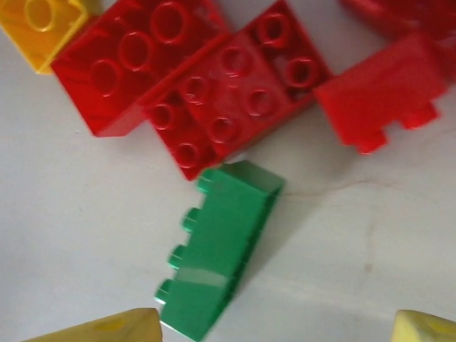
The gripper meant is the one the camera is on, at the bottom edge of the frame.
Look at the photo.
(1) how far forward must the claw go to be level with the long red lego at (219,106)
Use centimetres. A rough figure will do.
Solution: 5 cm
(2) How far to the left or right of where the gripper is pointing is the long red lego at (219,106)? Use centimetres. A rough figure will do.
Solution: 2 cm left
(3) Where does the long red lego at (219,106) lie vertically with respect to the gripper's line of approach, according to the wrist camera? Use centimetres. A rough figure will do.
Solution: 5 cm up
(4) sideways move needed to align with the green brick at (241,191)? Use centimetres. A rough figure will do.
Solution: 1 cm left
